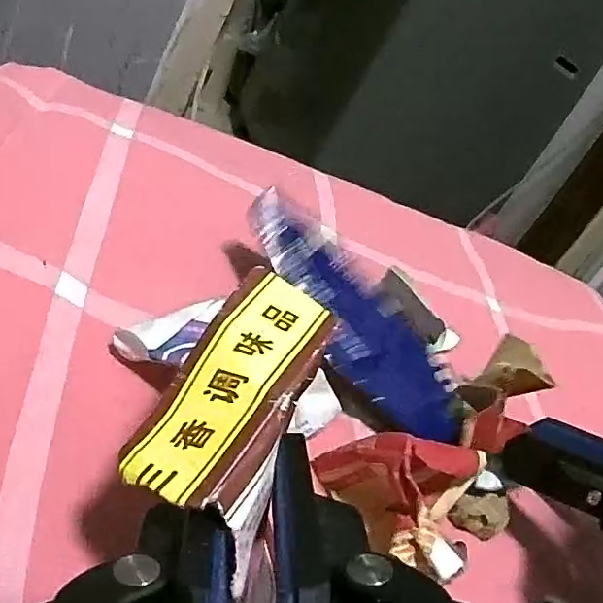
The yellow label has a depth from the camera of 12.1cm.
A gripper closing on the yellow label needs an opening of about 1.5cm.
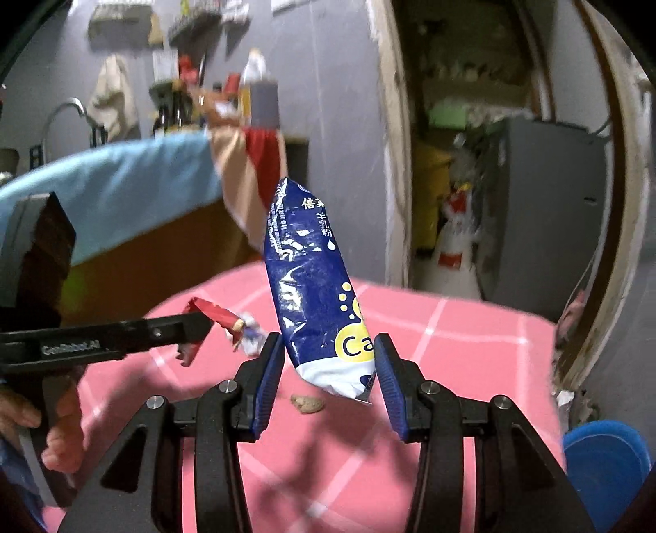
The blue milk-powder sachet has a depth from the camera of 11.7cm.
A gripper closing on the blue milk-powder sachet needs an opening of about 4.2cm.
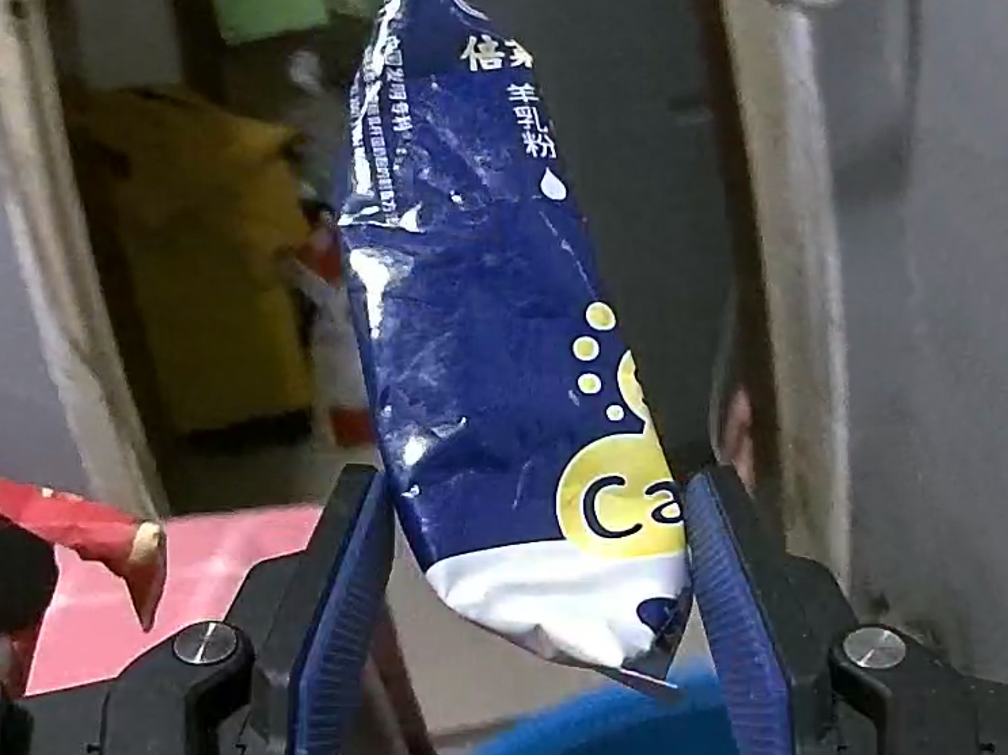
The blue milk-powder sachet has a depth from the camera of 12.4cm.
